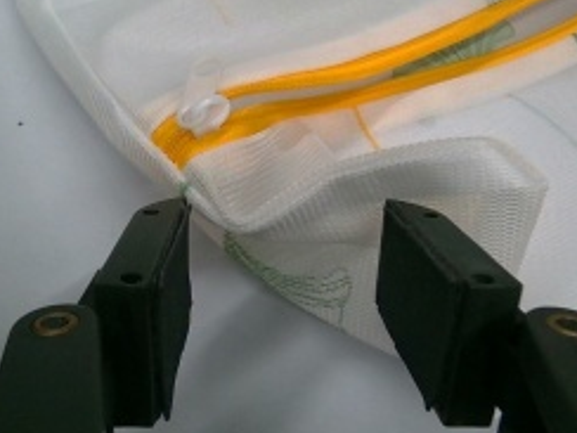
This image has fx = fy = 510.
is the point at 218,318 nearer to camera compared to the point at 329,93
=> yes
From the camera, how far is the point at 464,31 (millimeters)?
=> 164 millimetres
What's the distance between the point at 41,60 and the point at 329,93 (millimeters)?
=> 87 millimetres
